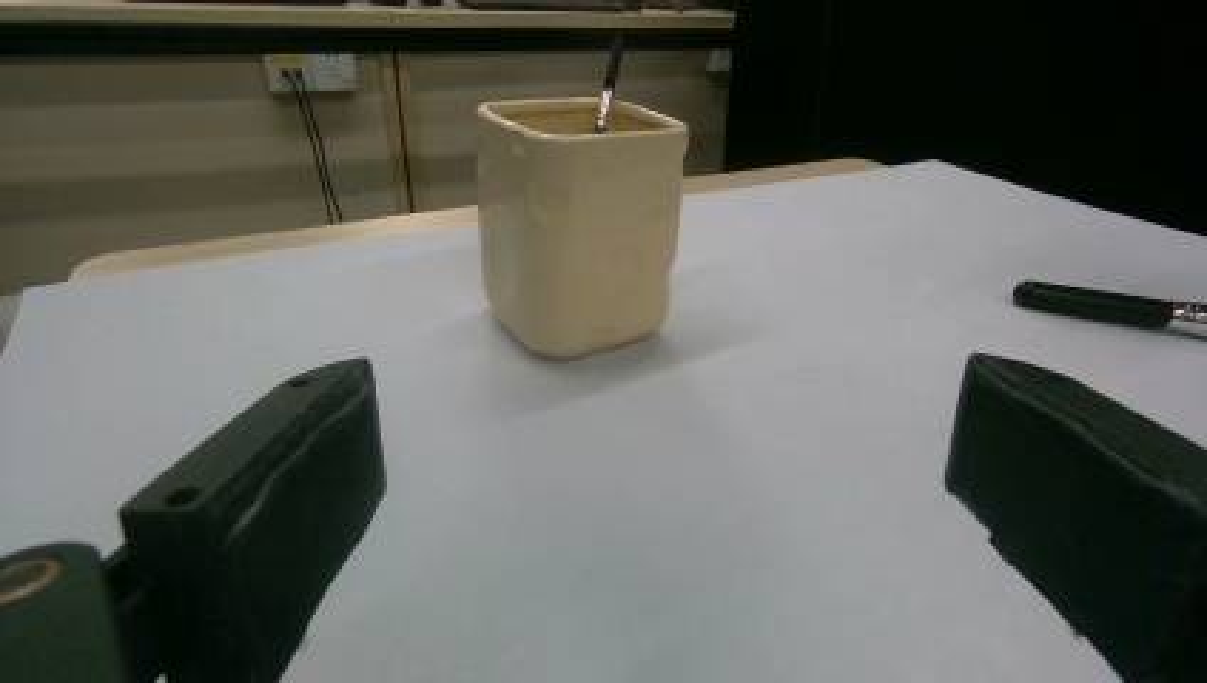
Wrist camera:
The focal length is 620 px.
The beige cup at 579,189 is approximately 3.7 inches in width.
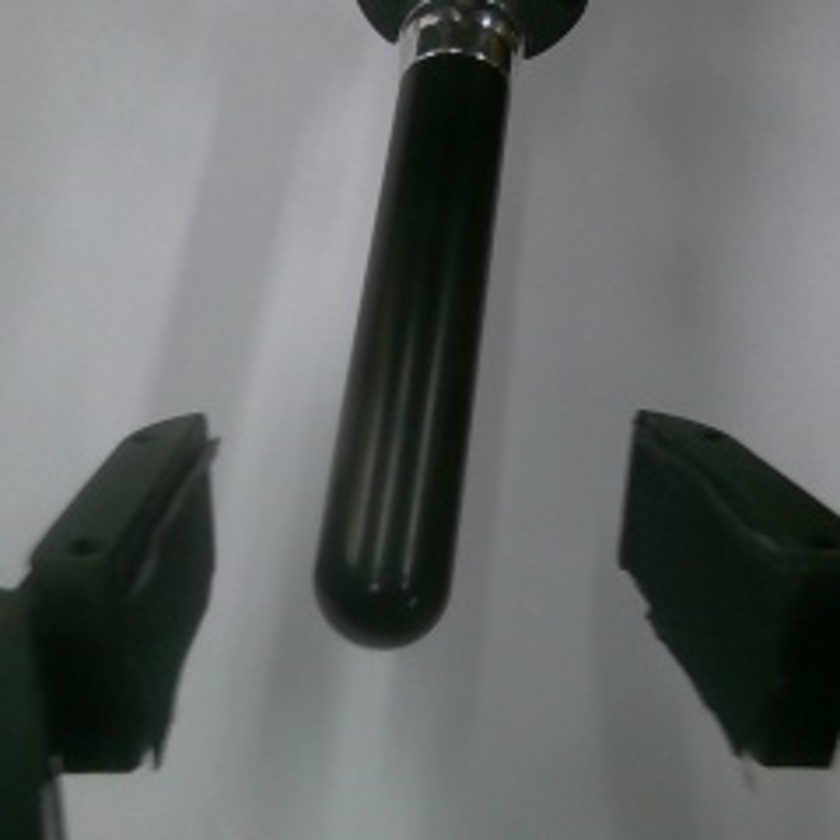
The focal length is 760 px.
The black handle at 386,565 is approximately 0.6 inches in width.
